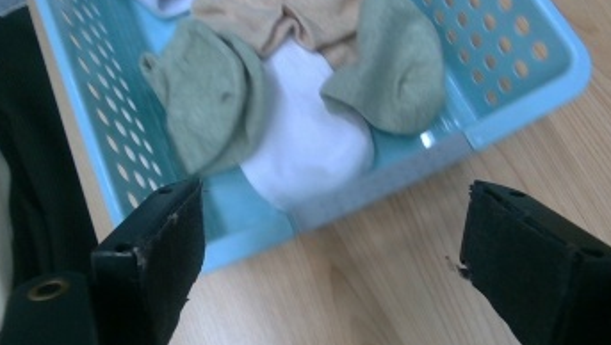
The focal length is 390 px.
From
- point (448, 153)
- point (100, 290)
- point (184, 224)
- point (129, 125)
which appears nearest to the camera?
point (100, 290)

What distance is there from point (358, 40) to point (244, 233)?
0.414 ft

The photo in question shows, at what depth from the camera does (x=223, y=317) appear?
22.0 centimetres

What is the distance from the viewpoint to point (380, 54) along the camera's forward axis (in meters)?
0.213

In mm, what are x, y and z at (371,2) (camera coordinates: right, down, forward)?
(36, -93, 215)

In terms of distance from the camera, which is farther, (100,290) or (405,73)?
(405,73)

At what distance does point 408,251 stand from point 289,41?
0.483 feet

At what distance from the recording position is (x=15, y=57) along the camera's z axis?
286mm

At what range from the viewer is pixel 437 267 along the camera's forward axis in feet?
0.743

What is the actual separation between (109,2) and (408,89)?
215 mm

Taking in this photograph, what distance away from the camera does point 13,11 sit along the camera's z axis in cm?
33.8

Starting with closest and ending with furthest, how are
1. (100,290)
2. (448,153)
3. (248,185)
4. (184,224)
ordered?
(100,290), (184,224), (448,153), (248,185)

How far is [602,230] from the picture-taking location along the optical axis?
0.232m

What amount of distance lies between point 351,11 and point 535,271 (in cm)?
22.5

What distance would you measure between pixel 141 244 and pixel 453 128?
0.723ft

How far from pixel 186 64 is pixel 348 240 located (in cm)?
13.7

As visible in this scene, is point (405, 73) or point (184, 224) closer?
point (184, 224)

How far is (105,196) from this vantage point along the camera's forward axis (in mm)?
156

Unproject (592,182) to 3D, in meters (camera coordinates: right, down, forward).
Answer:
(0.175, 0.006, 0.239)

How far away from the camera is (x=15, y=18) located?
12.87 inches

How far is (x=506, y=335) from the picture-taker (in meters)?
0.217

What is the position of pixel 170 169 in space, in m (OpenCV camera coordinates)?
(-0.084, -0.002, 0.238)

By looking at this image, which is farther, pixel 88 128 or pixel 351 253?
pixel 351 253
